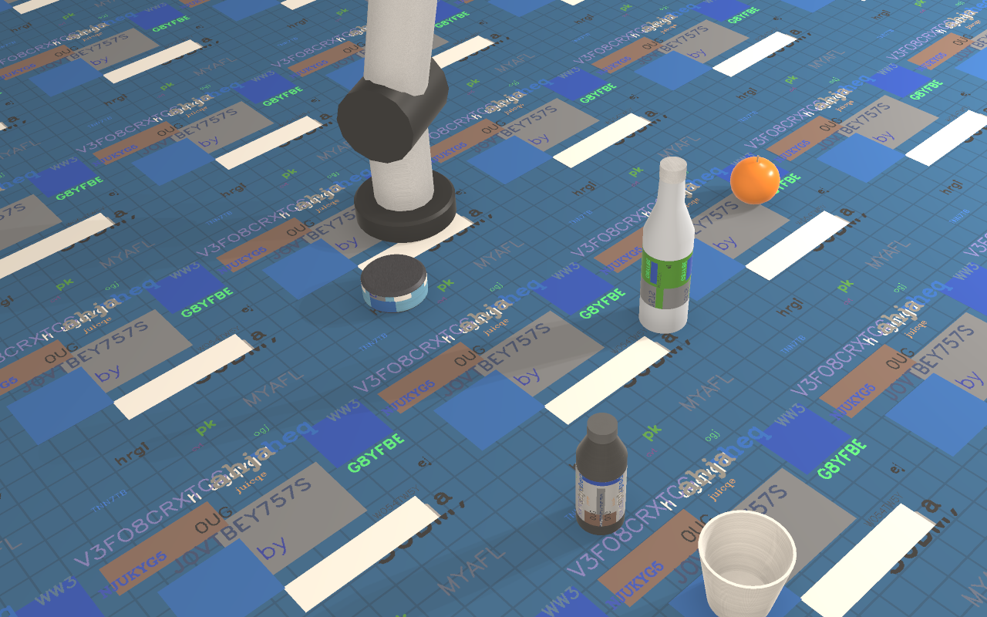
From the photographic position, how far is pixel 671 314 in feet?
4.638

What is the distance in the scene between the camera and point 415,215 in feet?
5.192

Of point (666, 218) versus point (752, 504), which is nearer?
point (752, 504)

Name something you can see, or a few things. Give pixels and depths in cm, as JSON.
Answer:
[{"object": "bottle", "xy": [601, 477], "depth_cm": 114.7}, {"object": "can", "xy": [394, 283], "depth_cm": 147.6}]

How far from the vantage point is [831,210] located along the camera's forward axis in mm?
1605

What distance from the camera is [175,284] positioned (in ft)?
5.082

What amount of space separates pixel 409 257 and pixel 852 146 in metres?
0.695

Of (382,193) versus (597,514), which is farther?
(382,193)

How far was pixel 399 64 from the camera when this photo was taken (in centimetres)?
143.6

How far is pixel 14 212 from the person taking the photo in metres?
1.691

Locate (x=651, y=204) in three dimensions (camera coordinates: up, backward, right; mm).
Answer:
(146, -1635, 223)

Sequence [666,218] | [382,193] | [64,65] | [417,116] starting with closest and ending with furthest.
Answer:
[666,218] < [417,116] < [382,193] < [64,65]

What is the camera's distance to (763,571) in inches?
45.09

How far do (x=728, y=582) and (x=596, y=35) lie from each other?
119.0cm

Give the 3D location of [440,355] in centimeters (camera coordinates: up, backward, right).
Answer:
(-5.8, -142.2, -6.5)

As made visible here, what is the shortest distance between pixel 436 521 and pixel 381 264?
40.3 centimetres

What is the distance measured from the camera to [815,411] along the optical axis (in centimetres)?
132.5

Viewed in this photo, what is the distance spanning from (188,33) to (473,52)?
0.526 m
